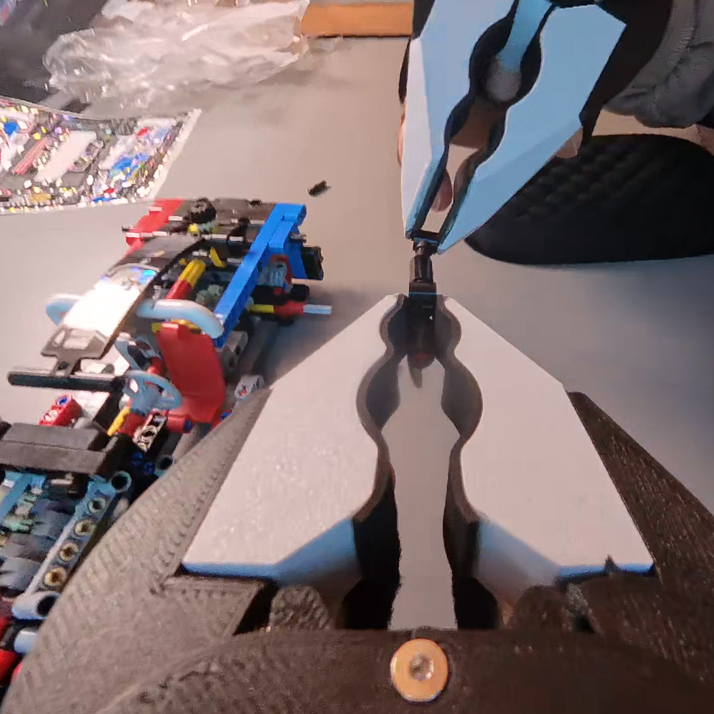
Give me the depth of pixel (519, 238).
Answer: Its depth is about 27.3 cm.
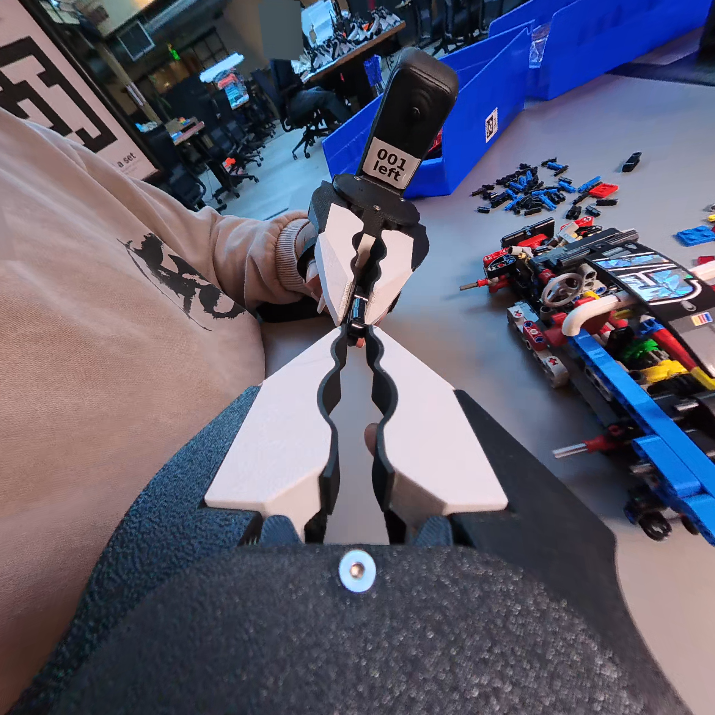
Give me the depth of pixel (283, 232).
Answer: Its depth is about 33.4 cm.
